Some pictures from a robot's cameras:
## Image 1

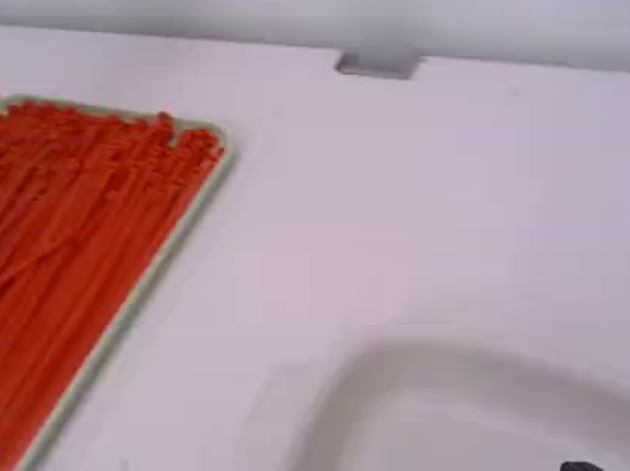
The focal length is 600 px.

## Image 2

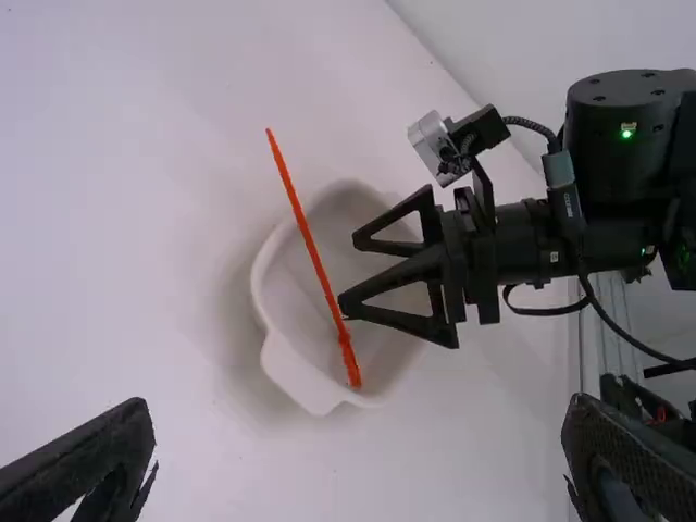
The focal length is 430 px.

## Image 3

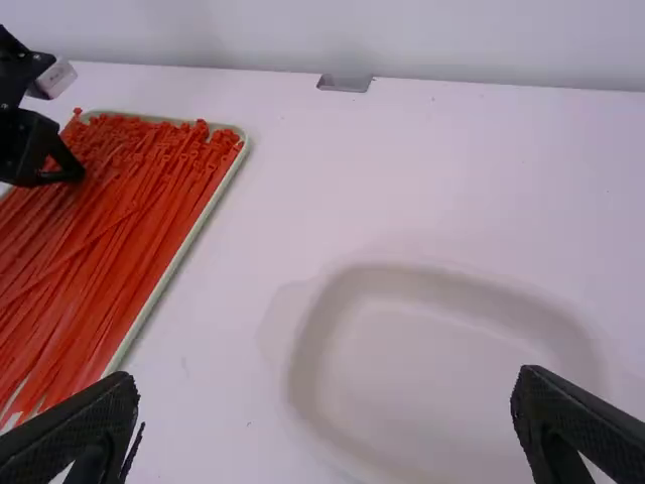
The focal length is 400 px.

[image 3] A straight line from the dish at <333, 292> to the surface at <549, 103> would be 31.0 centimeters long.
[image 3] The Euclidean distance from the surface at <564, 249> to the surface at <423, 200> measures 12.0 centimeters.
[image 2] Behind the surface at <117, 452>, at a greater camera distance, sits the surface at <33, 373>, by 13.0 centimeters.
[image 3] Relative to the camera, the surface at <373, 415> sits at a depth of 26.5 centimeters.
